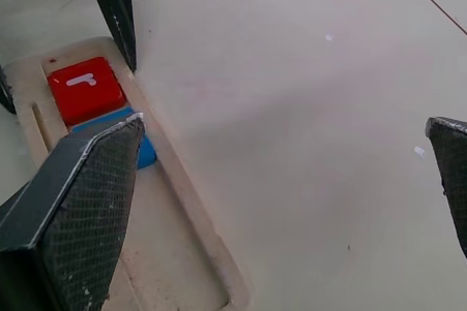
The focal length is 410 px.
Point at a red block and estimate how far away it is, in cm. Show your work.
Position in the image: (87, 92)
Edge pixels: (56, 101), (115, 79)
Apparent span = √((115 - 56)² + (101 - 79)²) = 63 px
Real span ≈ 3.2 cm
Distance from the camera = focal length × real span / apparent span = 410 × 3.2 / 63 = 20.8 cm
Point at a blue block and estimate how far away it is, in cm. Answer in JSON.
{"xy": [147, 152], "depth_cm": 20.0}
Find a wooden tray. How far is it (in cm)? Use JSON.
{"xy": [177, 288], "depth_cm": 17.0}
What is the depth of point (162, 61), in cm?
24.8
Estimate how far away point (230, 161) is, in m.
0.21
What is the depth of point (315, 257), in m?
0.19
